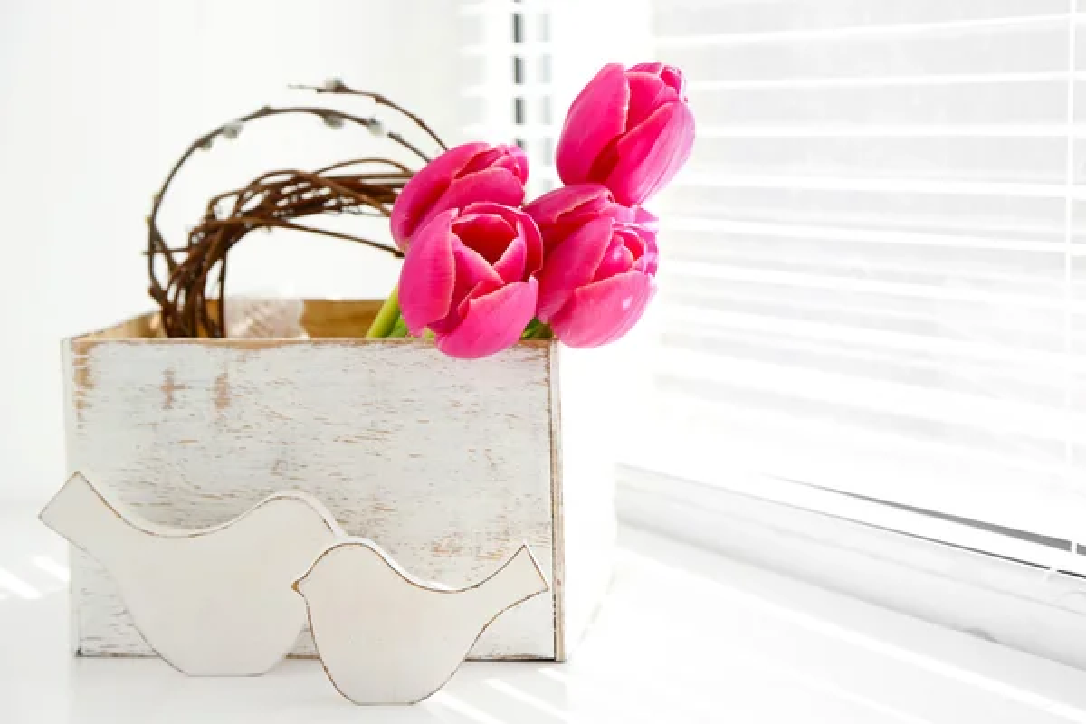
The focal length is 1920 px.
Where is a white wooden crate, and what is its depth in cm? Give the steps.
Location: (357, 455)
Edge pixels: (69, 417), (612, 487)
Size in pixels = sqrt((612 - 69)**2 + (487 - 417)**2) = 547 px
Physical size ~ 21.2 cm
Distance from the camera = focal length * physical size / size in pixels = 1920 * 21.2 / 547 = 74.4 cm
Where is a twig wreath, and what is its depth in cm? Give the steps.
Location: (270, 210)
Edge pixels: (151, 294), (415, 116)
Size in pixels = sqrt((415 - 151)**2 + (294 - 116)**2) = 318 px
Physical size ~ 13.5 cm
Distance from the camera = focal length * physical size / size in pixels = 1920 * 13.5 / 318 = 81.5 cm
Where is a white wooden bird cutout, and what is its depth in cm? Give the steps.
Location: (203, 574)
Edge pixels: (40, 516), (301, 603)
Size in pixels = sqrt((301 - 40)**2 + (603 - 516)**2) = 275 px
Physical size ~ 10.6 cm
Distance from the camera = focal length * physical size / size in pixels = 1920 * 10.6 / 275 = 74.0 cm
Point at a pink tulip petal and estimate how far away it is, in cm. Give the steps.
Location: (428, 276)
Edge pixels: (417, 333), (442, 214)
Size in pixels = sqrt((442 - 417)**2 + (333 - 214)**2) = 122 px
Physical size ~ 4.3 cm
Distance from the camera = focal length * physical size / size in pixels = 1920 * 4.3 / 122 = 67.7 cm
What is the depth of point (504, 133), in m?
1.07
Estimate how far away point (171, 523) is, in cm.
75.9
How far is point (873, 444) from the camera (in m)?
0.85
